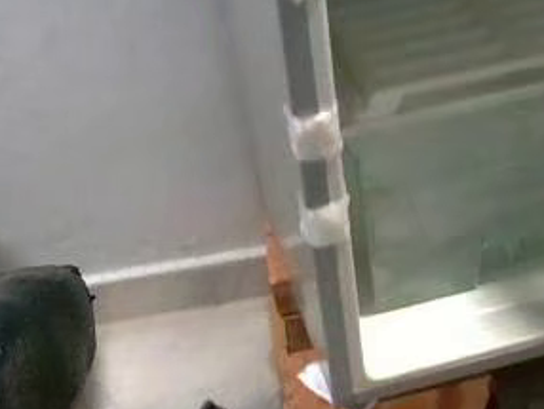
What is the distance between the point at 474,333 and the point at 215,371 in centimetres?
45.2

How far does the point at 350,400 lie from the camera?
2.426ft

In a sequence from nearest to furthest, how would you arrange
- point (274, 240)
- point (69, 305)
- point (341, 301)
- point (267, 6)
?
point (69, 305) < point (267, 6) < point (341, 301) < point (274, 240)

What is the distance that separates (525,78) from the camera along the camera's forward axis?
2.205 ft

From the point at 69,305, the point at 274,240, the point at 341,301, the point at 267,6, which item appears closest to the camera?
the point at 69,305

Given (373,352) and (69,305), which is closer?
(69,305)

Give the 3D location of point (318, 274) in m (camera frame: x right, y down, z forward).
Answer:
(0.038, 0.059, 0.634)

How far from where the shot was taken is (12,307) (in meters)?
0.08

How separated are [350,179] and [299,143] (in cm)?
15.2

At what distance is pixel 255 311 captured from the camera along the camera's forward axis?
3.869ft

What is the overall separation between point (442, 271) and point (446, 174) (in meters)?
0.12

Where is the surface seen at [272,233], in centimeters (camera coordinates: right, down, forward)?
(0.1, 4.0, 103.6)

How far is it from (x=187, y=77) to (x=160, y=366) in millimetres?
417

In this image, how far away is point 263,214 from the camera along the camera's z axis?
1143 mm

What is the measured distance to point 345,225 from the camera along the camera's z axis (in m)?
0.61

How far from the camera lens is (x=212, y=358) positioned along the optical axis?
1.11 metres

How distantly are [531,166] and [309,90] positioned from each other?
30.5 centimetres

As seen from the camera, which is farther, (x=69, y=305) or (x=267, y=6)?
(x=267, y=6)

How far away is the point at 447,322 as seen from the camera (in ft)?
2.54

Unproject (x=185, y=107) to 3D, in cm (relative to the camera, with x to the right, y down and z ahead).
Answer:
(-11.4, -12.5, 103.8)

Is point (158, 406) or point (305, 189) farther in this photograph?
point (158, 406)

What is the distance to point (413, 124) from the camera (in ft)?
2.22

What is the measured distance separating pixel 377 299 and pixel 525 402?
30.9 centimetres
